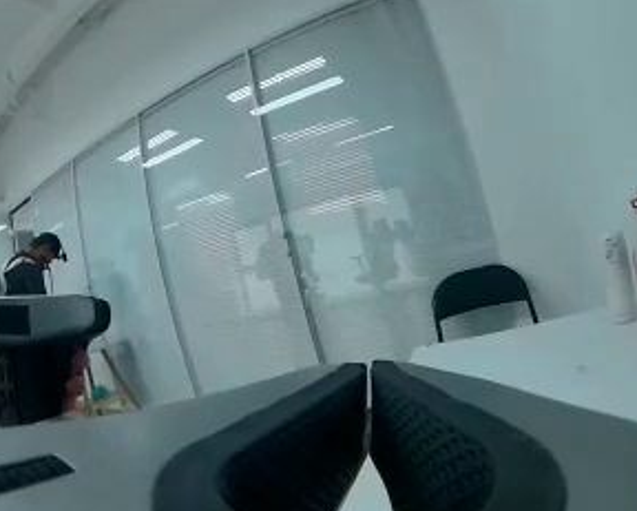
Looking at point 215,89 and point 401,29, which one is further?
point 215,89

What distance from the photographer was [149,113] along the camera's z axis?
2.365 metres

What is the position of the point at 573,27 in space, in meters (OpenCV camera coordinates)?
(0.564, -0.496, 0.501)

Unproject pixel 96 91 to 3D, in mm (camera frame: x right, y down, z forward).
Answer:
(-2089, -1394, 2604)

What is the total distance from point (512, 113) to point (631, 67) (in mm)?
1100

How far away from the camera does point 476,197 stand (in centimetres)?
150.4

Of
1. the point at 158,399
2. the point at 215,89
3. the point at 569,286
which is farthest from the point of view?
the point at 158,399

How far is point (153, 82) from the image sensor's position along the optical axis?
2.286 meters

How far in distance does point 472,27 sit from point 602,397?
1.709 metres

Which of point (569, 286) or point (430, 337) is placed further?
point (430, 337)

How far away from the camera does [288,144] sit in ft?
6.239

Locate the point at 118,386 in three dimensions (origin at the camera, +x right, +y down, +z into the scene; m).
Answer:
(-1.774, 1.186, 2.795)

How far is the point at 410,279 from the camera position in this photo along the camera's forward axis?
5.627 ft

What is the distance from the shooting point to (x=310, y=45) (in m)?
1.754

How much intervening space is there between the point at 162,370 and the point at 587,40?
317.3 cm

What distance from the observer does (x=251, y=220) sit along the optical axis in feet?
6.829

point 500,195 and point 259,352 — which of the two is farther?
point 259,352

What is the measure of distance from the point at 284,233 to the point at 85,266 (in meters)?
2.254

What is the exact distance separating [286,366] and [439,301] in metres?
1.087

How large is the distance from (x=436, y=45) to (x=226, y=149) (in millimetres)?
1431

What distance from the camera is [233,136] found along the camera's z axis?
6.748ft

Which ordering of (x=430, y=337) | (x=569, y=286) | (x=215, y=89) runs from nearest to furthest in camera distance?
1. (x=569, y=286)
2. (x=430, y=337)
3. (x=215, y=89)

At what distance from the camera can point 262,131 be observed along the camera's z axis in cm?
196.1
